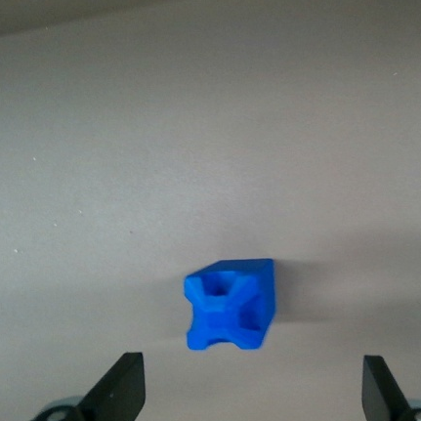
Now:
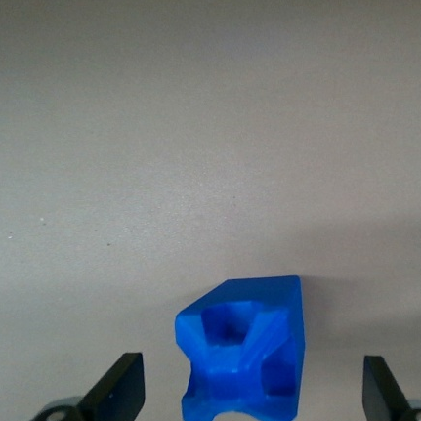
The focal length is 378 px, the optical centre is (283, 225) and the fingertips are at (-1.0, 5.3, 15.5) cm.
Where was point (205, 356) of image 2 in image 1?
[203, 302]
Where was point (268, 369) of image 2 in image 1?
[244, 317]
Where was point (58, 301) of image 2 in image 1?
[91, 273]
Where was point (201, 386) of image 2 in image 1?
[200, 322]
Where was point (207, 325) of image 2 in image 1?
[205, 284]
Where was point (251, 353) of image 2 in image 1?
[232, 301]
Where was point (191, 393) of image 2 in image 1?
[193, 328]
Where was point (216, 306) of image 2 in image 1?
[210, 273]
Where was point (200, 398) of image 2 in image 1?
[199, 330]
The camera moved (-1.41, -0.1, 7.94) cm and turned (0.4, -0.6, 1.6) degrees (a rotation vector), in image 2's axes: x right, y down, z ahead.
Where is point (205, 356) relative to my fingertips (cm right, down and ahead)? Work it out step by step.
In image 1: (203, 302)
Lens distortion: small
Without the rotation = (203, 302) rotated by (-0.4, 0.6, -1.6) degrees = (209, 307)
Parallax in y = 307 - 356 = -49 px
Pixels from centre = 307 - 225 = 82 px
Depth = (focal length * move down - pixels from centre * move ahead) / parallax = (378 * (-0.1) - 82 * 7.94) / (-49) = (-37.8 - 651.08) / (-49) = -688.88 / (-49) = 14.1 cm
Right of the camera = (x - centre x) * depth / focal length = (205 - 283) * 14.1 / 378 = -2.9 cm
Down from the camera = (y - centre y) * depth / focal length = (356 - 225) * 14.1 / 378 = 4.9 cm
From the fingertips = (right, down, depth) - fingertips = (-2.9, 4.9, 14.1) - (-1.0, 5.3, 15.5) = (-1.9, -0.4, -1.4) cm
If I closed now, would that point be between the fingertips? yes
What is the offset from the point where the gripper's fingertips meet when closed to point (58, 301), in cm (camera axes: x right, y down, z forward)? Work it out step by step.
In image 1: (91, 273)
Lens distortion: small
Without the rotation = (91, 273) rotated by (-0.4, 0.6, -1.6) degrees = (97, 281)
Parallax in x = 97 - 58 = 39 px
Pixels from centre = 97 - 283 = -186 px
Depth = (focal length * move right - pixels from centre * move ahead) / parallax = (378 * (-1.41) - (-186) * 7.94) / 39 = (-532.98 - (-1476.84)) / 39 = 943.86 / 39 = 24.2 cm
Right of the camera ~ -14.6 cm
Down from the camera ~ 5.0 cm
From the fingertips = (right, down, depth) - fingertips = (-14.6, 5.0, 24.2) - (-1.0, 5.3, 15.5) = (-13.6, -0.3, 8.7) cm
If I closed now, would that point be between the fingertips? no
